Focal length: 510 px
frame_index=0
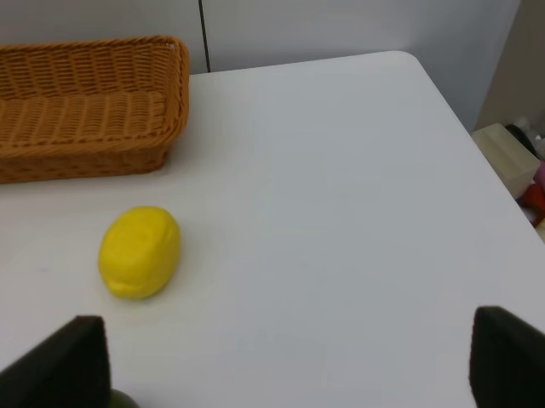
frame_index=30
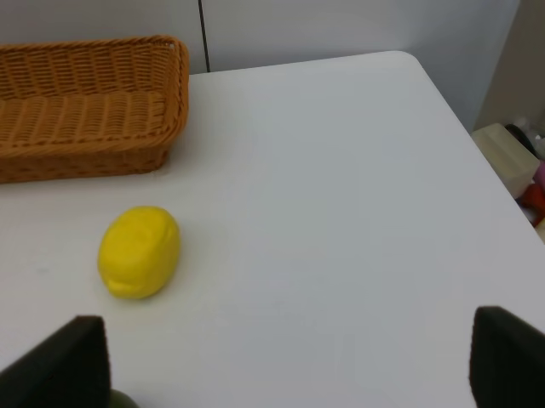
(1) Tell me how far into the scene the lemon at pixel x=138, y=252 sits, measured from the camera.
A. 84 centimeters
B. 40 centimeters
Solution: B. 40 centimeters
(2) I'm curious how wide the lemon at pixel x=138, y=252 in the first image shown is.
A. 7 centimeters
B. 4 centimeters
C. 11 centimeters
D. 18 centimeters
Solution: A. 7 centimeters
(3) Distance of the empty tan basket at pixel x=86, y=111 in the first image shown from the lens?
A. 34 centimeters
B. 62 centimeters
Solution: B. 62 centimeters
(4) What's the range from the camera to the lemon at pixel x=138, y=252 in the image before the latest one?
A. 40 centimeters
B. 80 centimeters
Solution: A. 40 centimeters
